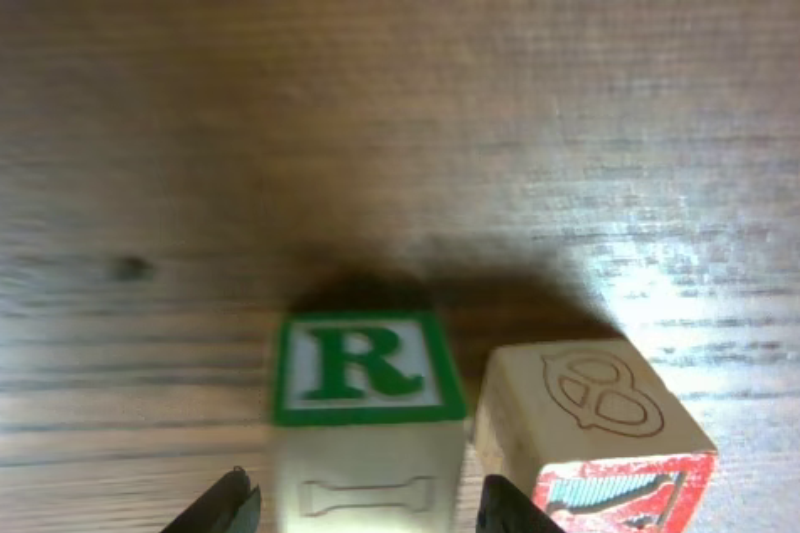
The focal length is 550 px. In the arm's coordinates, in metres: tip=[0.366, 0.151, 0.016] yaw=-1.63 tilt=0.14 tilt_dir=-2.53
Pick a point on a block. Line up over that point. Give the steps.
Block: pixel (370, 401)
Where the gripper would land: (362, 501)
Error right in the picture: about 0.000 m
Error up in the picture: about 0.026 m
Picture right, in the arm's axes = (cos(yaw), sin(yaw)) = (cos(-1.63), sin(-1.63)) = (-0.059, -0.998)
Picture up, in the arm's axes = (-sin(yaw), cos(yaw)) = (0.998, -0.059)
Move = error right * picture right + error up * picture up = 0.000 * (-0.059, -0.998) + 0.026 * (0.998, -0.059) = (0.026, -0.002) m
Goal = tip + move = (0.366, 0.151) + (0.026, -0.002) = (0.392, 0.149) m
Length of the move = sqrt(0.026^2 + (-0.002)^2) = 0.026 m
Lined up before moving (within 0.02 m)? 0.026 >= 0.02, so no
